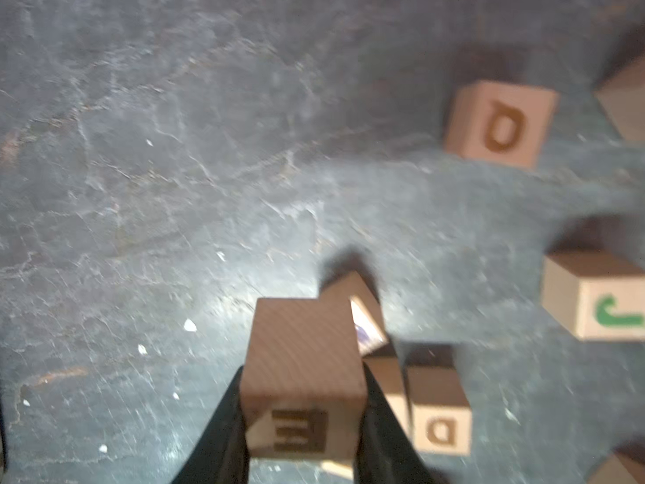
Operator: Does the light-wood letter block @ (303, 381) surpass 5.2 centimetres in width? Reply YES or NO.
Robot: NO.
Operator: From this vantage point, how far off is the light-wood letter block @ (303, 381)? Reply in plain English.
Robot: 7.6 centimetres, roughly.
